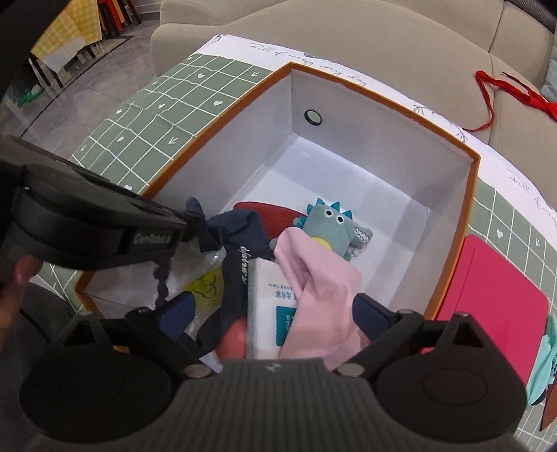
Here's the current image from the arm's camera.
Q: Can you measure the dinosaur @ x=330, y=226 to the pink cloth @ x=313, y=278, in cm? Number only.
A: 6.3
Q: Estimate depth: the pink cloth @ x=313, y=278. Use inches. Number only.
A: 8.0
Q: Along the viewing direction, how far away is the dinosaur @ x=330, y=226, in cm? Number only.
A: 24.5
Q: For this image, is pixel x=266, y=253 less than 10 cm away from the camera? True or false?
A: false
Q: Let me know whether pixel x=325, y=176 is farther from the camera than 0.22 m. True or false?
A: true
